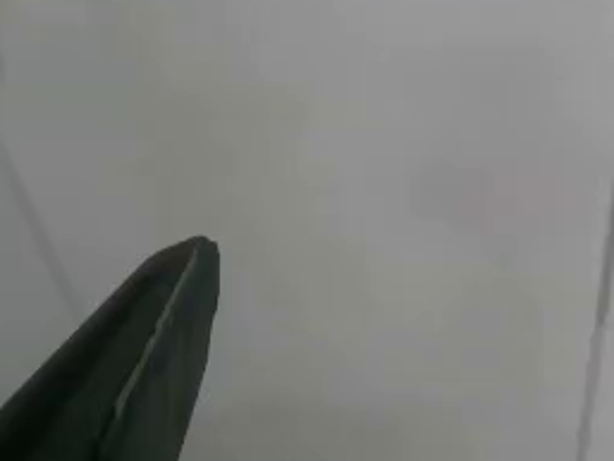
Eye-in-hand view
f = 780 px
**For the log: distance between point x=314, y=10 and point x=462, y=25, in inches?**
about 3.2 inches

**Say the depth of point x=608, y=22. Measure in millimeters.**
about 410 millimeters

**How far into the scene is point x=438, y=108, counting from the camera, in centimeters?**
about 47.7 centimeters

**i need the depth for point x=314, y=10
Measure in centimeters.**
about 44.4 centimeters

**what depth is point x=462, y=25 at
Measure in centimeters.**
about 43.1 centimeters

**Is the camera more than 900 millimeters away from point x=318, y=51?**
no

